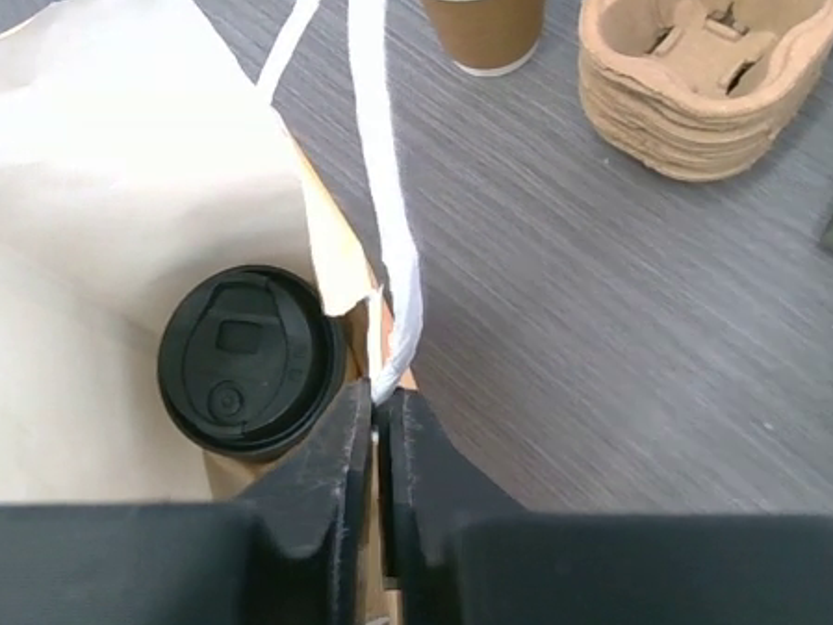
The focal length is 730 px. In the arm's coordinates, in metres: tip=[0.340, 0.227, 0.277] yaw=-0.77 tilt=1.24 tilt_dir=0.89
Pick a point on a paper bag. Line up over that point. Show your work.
Paper bag: at (86, 162)
Spot straight below the gripper: (504, 519)
Gap right in the picture ≈ -0.117 m
Gap up in the picture ≈ 0.101 m
Picture right, in the arm's axes = (cos(yaw), sin(yaw)) = (cos(-0.77), sin(-0.77)) = (0.718, -0.696)
Picture up, in the arm's axes = (-sin(yaw), cos(yaw)) = (0.696, 0.718)
Move = gap right × picture right + gap up × picture up = -0.117 × (0.718, -0.696) + 0.101 × (0.696, 0.718) = (-0.014, 0.154) m
Goal = tip + move = (0.340, 0.227) + (-0.014, 0.154) = (0.326, 0.381) m
Distance to move = √((-0.014)² + 0.154²) = 0.155 m
Lined up to begin with (within 0.02 m)? 0.155 ≥ 0.02, so no
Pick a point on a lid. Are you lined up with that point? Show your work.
Lid: at (251, 353)
Spot straight below the gripper: (504, 519)
Gap right in the picture ≈ -0.095 m
Gap up in the picture ≈ 0.061 m
Picture right, in the arm's axes = (cos(yaw), sin(yaw)) = (cos(-0.77), sin(-0.77)) = (0.718, -0.696)
Picture up, in the arm's axes = (-sin(yaw), cos(yaw)) = (0.696, 0.718)
Move = gap right × picture right + gap up × picture up = -0.095 × (0.718, -0.696) + 0.061 × (0.696, 0.718) = (-0.026, 0.110) m
Goal = tip + move = (0.340, 0.227) + (-0.026, 0.110) = (0.314, 0.337) m
Distance to move = √((-0.026)² + 0.110²) = 0.113 m
Lined up (within 0.02 m)? 0.113 ≥ 0.02, so no
